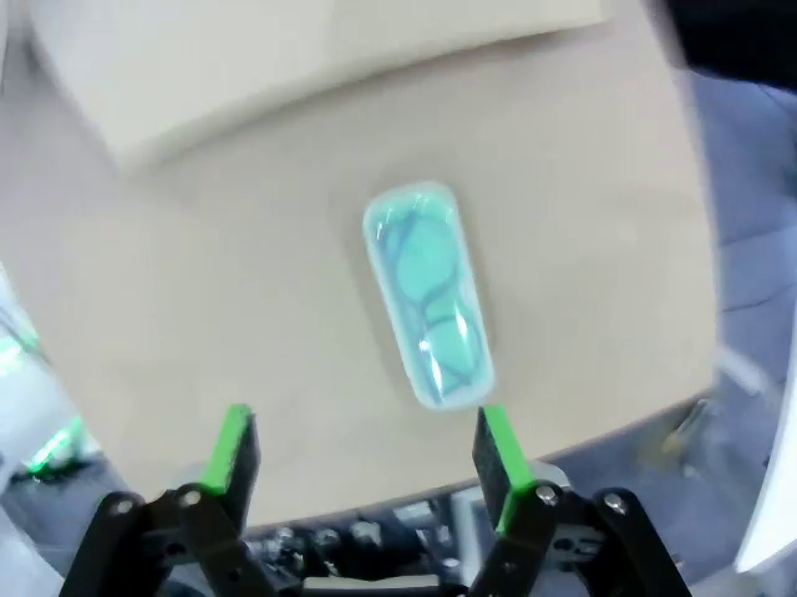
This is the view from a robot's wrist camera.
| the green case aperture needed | 63 millimetres |
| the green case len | 164 millimetres |
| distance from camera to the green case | 304 millimetres |
